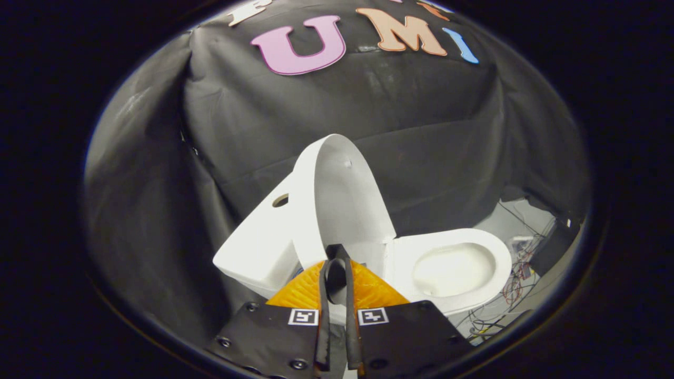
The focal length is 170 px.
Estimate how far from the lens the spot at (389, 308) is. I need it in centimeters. 6.6 centimeters.
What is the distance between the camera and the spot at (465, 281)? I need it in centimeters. 36.8 centimeters.
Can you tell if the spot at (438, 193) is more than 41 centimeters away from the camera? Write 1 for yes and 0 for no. 1
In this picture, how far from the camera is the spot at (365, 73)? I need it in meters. 0.438 meters.
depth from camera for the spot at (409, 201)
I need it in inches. 29.0 inches.
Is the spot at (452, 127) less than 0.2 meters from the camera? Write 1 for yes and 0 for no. 0
